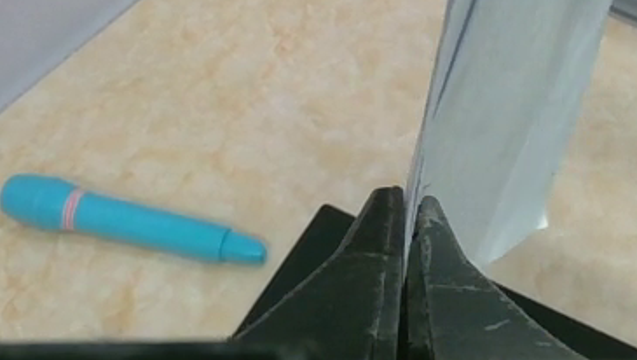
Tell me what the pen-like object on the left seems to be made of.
Probably plastic
Give me the depth of the blue pen-like stick @ (126, 219).
667 millimetres.
which is deeper the surface at (105, 217) or the surface at (365, 355)
The surface at (105, 217).
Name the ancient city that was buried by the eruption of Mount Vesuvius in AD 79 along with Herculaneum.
Pompeii
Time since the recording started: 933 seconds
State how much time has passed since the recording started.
933 seconds have passed since the recording started.
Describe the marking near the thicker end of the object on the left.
It has a pinkish striped band running around it.
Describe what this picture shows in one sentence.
A dark two-fingered gripper holds a thin, pale grey-white sheet over a mottled beige surface, with a bright blue pen-like object lying to the left.
